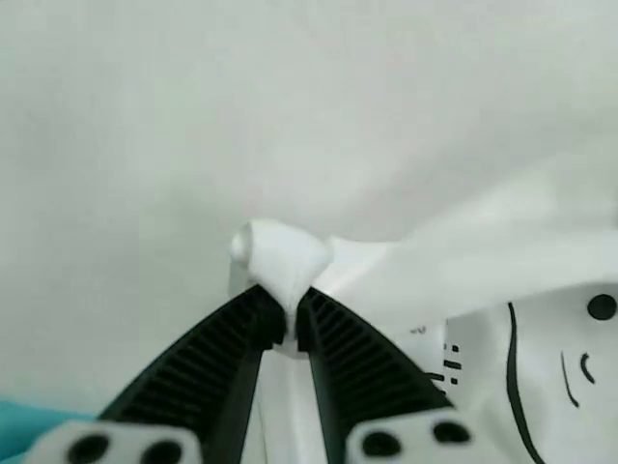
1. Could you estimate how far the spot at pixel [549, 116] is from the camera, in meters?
About 0.182 meters.
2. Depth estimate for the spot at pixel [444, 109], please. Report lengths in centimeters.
About 18.9 centimeters.
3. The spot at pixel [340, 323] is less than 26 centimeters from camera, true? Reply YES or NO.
YES.
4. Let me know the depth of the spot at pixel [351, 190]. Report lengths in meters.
About 0.192 meters.
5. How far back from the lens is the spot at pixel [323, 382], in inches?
About 3.6 inches.
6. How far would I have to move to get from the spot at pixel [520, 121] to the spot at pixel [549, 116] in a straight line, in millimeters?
About 12 millimeters.
